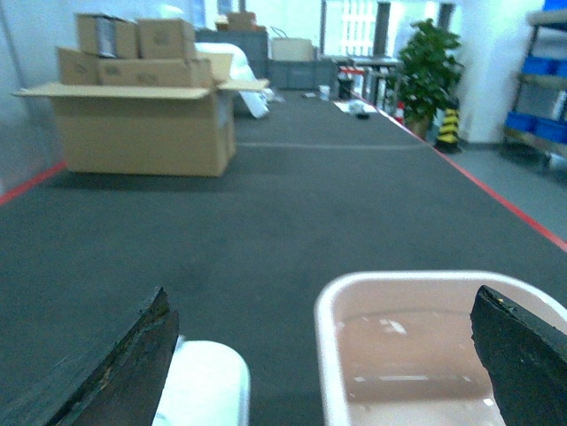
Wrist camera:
the white lid @ (208, 382)–the point at (131, 74) distance = 856 mm
the white lid @ (208, 382) observed depth = 411 mm
the point at (481, 216) z-depth = 851 mm
the point at (398, 357) range from camera = 395 mm
closer one (the point at (65, 224), the point at (260, 392)) = the point at (260, 392)
